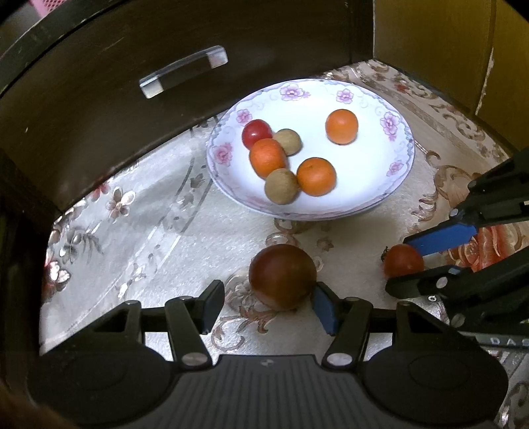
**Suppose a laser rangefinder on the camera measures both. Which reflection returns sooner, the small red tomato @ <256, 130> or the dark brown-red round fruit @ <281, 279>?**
The dark brown-red round fruit.

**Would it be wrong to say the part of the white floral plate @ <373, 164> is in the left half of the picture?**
Yes.

